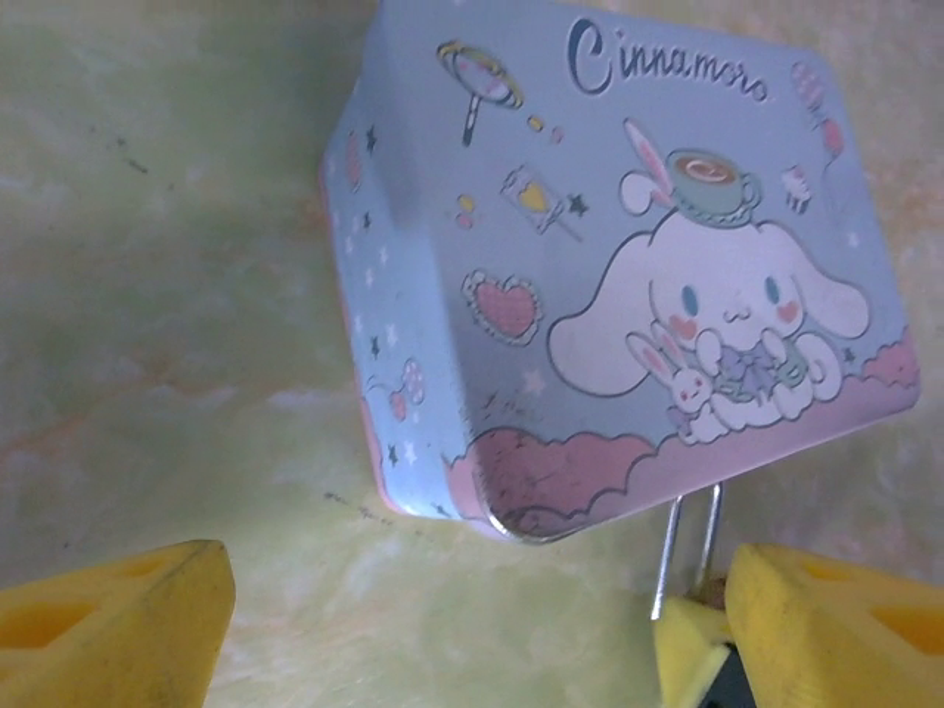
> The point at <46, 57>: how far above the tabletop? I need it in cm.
0.0
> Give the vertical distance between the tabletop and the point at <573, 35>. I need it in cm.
7.6
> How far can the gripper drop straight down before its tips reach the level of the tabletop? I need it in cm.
9.1
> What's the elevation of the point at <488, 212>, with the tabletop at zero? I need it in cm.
7.5
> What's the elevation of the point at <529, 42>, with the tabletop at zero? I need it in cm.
7.6
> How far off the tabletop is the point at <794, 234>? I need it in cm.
7.5
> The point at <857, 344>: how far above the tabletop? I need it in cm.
7.5
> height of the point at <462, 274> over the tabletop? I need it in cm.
7.5
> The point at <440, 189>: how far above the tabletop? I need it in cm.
7.5
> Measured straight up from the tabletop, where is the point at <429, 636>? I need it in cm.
0.0
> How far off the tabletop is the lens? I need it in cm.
17.9
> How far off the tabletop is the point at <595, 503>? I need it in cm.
7.5
